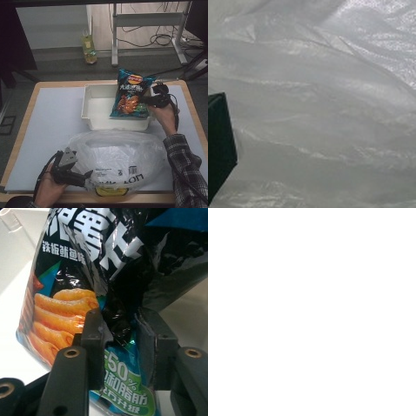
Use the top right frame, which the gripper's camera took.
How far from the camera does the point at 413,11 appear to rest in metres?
0.175

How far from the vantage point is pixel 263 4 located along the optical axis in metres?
0.183

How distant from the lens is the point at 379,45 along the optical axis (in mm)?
163

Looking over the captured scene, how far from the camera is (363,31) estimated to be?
0.170 meters

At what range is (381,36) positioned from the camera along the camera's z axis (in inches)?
6.55

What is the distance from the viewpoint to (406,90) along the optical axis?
142mm

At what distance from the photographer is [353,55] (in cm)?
15.7
